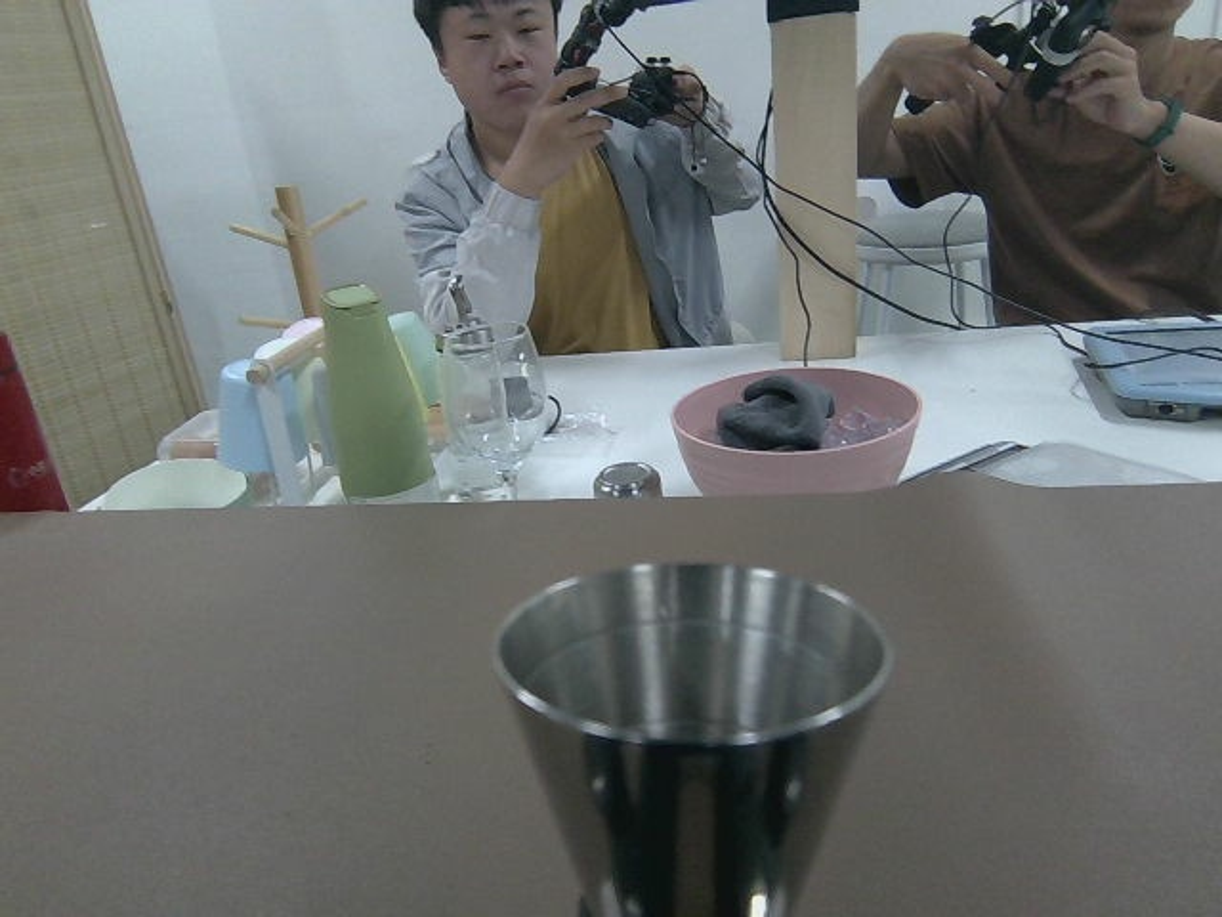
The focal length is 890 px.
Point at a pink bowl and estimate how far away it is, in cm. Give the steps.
Position in the image: (863, 467)
Endpoints: (674, 430), (915, 430)
Size in the image = 915 - 674 = 241 px
Real size: about 18.6 cm
Depth = focal length * real size / size in the image = 890 * 18.6 / 241 = 68.7 cm
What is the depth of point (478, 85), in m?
1.10
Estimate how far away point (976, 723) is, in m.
0.35
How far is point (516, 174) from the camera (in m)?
1.02
